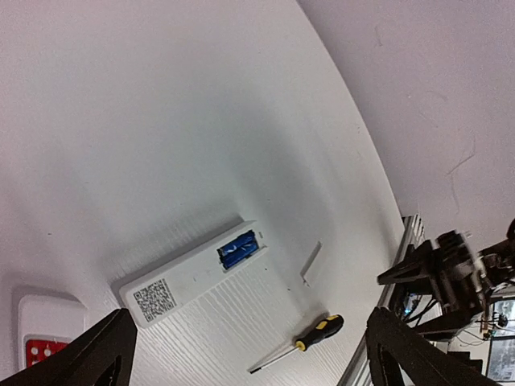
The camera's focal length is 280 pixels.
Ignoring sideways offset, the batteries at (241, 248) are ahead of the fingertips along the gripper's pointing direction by 14.5 centimetres.
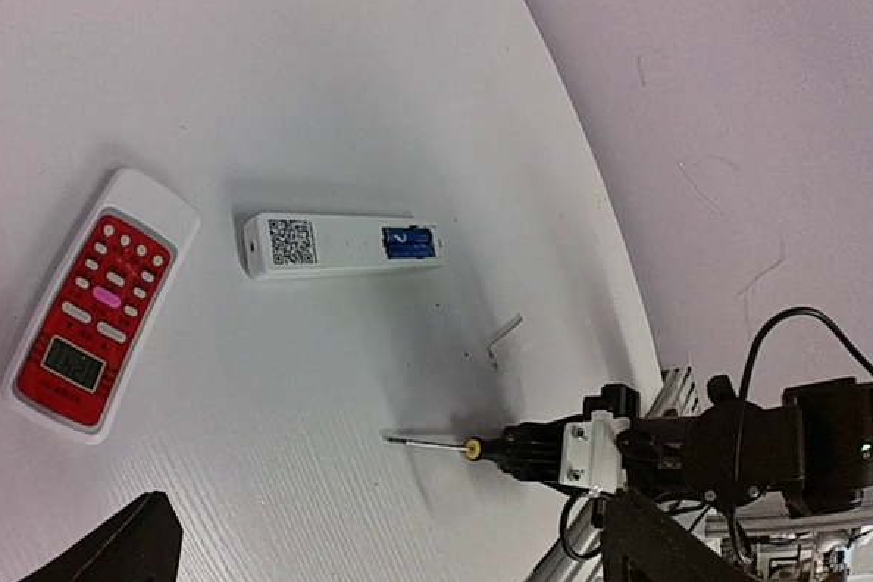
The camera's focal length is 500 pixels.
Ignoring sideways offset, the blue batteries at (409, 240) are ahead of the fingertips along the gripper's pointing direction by 25.6 centimetres.
